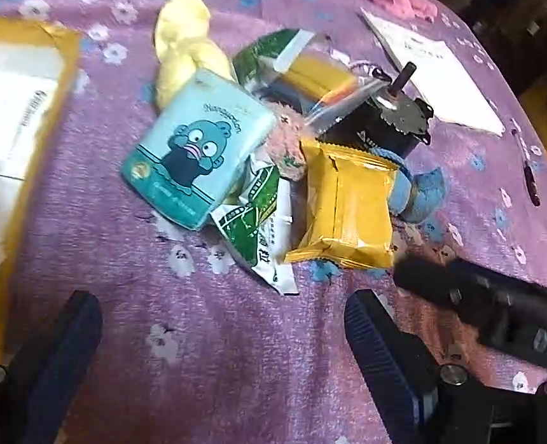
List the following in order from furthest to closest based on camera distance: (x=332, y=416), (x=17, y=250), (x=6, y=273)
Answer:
1. (x=332, y=416)
2. (x=17, y=250)
3. (x=6, y=273)

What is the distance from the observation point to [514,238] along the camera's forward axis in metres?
0.339

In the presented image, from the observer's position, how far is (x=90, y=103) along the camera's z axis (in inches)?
8.67

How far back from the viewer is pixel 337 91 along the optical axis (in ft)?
0.801

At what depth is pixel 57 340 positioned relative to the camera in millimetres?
80

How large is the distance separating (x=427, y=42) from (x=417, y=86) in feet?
0.591

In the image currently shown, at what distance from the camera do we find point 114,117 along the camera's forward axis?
22.2 centimetres

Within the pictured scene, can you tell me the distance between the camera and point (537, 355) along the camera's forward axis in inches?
4.56

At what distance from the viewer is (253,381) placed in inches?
6.89

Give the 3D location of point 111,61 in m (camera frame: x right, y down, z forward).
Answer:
(-0.113, -0.114, 0.245)

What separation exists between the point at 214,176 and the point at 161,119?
0.143 feet

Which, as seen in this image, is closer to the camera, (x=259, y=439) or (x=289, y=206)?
(x=259, y=439)

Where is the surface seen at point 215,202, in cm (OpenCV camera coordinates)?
(-2.8, -0.9, 18.8)

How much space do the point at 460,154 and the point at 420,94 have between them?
0.249 ft

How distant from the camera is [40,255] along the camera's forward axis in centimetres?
16.4

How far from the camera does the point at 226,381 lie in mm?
170

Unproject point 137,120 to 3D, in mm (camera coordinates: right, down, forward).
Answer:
(-84, -63, 227)

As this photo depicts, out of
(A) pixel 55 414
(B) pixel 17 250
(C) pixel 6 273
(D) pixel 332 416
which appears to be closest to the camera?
(A) pixel 55 414

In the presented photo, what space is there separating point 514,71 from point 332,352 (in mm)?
2878

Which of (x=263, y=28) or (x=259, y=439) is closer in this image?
(x=259, y=439)

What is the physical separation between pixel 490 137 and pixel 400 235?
0.264 m

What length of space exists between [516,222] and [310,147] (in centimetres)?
27.0

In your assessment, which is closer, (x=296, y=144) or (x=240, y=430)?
(x=240, y=430)
